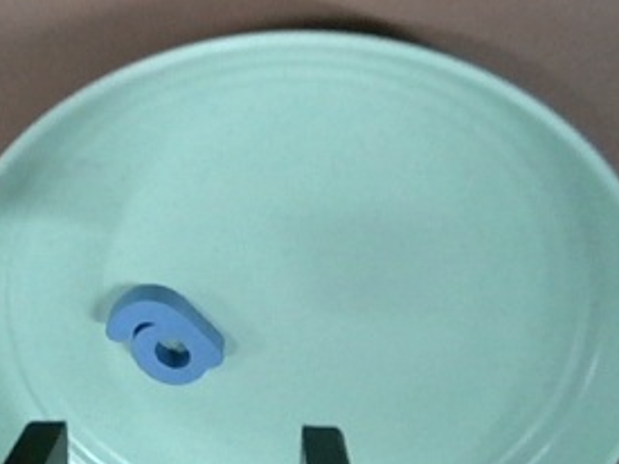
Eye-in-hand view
The spot at pixel column 100, row 46 — depth? (Unit: cm) Round it. 22
distance from camera to the green plate at column 503, row 275? (Unit: cm) Round it. 26
I need to know which is nearer the camera, the spot at pixel column 97, row 393 or the spot at pixel column 84, row 55. spot at pixel column 84, row 55
How far into the scene is the spot at pixel column 356, row 192, counting from the camera? (Unit: cm) Round it. 24
What's the distance from my viewpoint to the spot at pixel column 586, row 393? (Unit: cm) Round it. 27
Say the depth of the spot at pixel column 7, row 338. (Unit: cm) Round it. 26
I want to know how far the spot at pixel column 392, row 323 is from the camera. (Unit: cm) Round it. 27
What's the spatial distance between the spot at pixel column 586, row 393 and the spot at pixel column 392, row 323? (Unit: cm) Round it. 6
